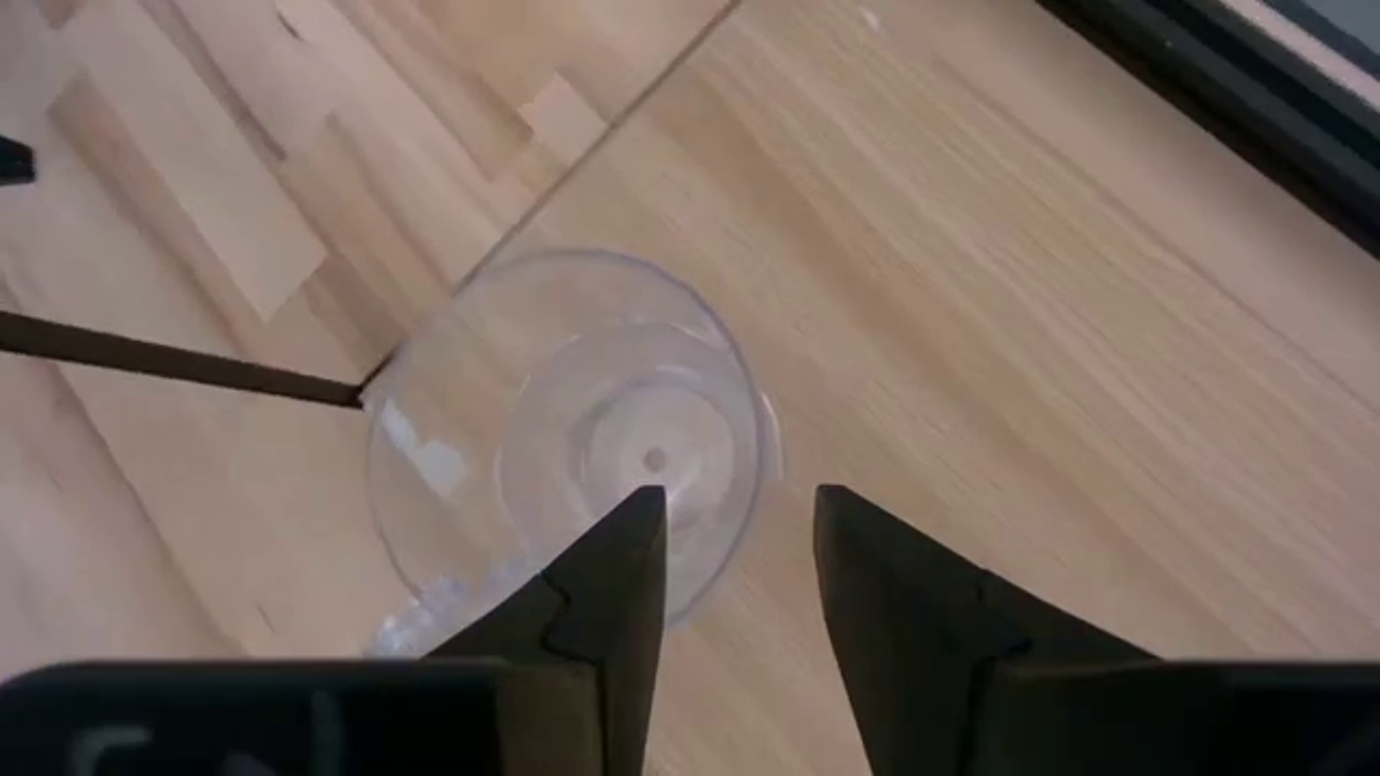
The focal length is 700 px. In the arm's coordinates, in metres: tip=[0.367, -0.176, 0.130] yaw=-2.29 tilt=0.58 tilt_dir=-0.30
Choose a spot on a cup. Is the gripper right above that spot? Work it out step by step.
Cup: at (654, 432)
Going straight down, the gripper lands at: (807, 509)
Gap right in the picture ≈ -0.044 m
Gap up in the picture ≈ 0.023 m
Picture right, in the arm's axes = (cos(yaw), sin(yaw)) = (cos(-2.29), sin(-2.29)) = (-0.659, -0.752)
Picture up, in the arm's axes = (-sin(yaw), cos(yaw)) = (0.752, -0.659)
Move = gap right × picture right + gap up × picture up = -0.044 × (-0.659, -0.752) + 0.023 × (0.752, -0.659) = (0.046, 0.018) m
Target = tip + move = (0.367, -0.176) + (0.046, 0.018) = (0.413, -0.158) m
Distance to move = √(0.046² + 0.018²) = 0.049 m
Lined up (within 0.02 m)? 0.049 ≥ 0.02, so no
